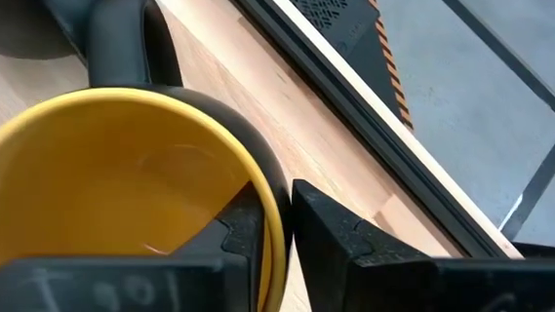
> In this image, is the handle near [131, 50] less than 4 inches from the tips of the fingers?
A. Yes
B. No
A
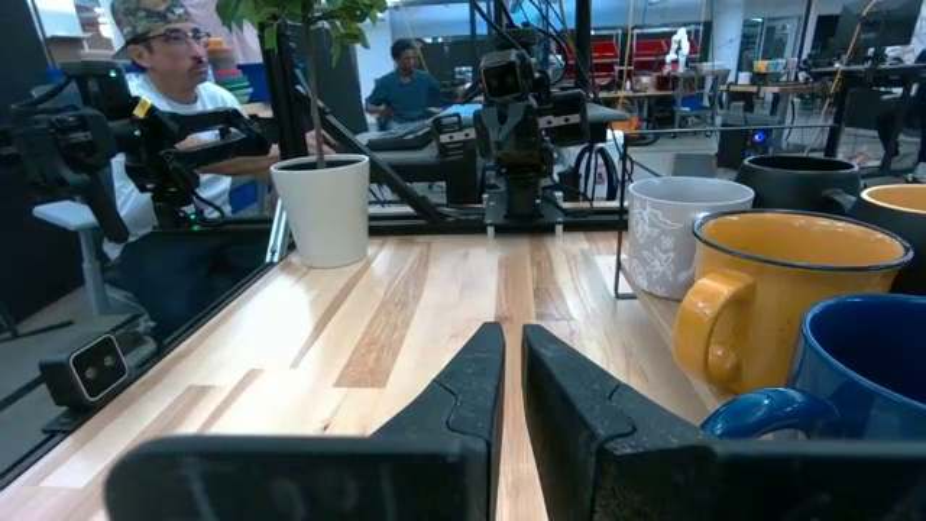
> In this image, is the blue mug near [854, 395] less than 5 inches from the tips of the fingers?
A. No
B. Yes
A
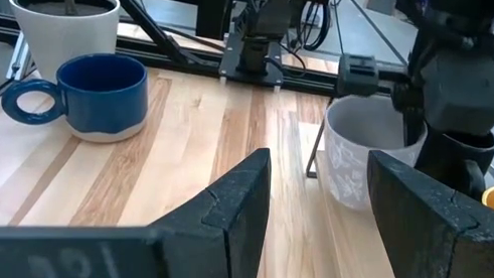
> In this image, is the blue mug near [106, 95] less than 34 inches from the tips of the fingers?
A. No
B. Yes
B
